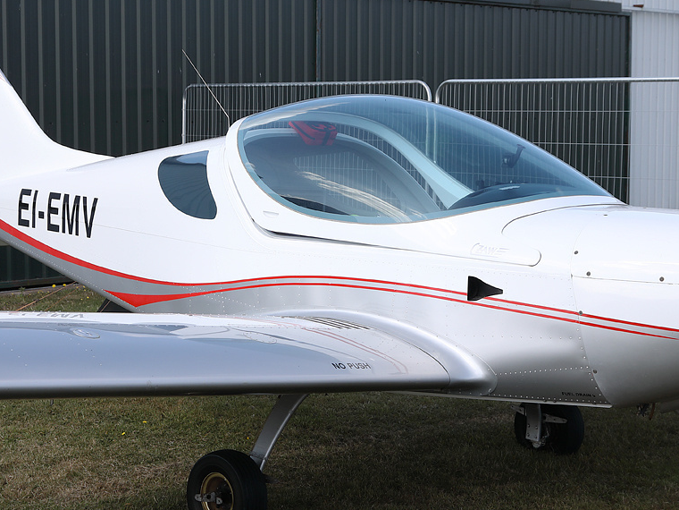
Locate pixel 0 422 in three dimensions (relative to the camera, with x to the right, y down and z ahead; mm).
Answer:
(-1877, 928, 5666)

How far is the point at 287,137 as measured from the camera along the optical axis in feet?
15.0

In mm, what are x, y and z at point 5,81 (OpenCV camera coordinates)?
(-2136, -1106, 6559)

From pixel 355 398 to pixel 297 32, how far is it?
647 cm

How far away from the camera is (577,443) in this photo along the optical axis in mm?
5138

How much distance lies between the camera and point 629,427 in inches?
221

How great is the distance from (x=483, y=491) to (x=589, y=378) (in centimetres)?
108

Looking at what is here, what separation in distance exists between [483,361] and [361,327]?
0.55 metres

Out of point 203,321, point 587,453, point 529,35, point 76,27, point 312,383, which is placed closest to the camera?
point 312,383

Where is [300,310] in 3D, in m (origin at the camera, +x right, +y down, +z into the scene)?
(-0.17, 0.23, 4.38)

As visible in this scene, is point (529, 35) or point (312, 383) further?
point (529, 35)

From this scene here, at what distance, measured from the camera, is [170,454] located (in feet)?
16.9

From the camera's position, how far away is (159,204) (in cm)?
507

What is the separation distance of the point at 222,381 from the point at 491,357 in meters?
1.07

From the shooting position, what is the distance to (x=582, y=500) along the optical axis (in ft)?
14.6

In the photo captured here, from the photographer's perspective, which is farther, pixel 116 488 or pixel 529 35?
pixel 529 35

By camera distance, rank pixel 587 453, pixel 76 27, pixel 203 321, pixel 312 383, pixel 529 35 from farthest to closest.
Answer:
pixel 529 35 → pixel 76 27 → pixel 587 453 → pixel 203 321 → pixel 312 383

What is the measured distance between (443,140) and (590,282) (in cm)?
98

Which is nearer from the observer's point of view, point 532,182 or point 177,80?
point 532,182

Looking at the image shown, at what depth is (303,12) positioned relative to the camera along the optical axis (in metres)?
11.7

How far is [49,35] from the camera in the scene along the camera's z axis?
9998 millimetres

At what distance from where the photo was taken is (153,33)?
1065 centimetres

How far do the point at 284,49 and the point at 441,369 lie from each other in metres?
8.42
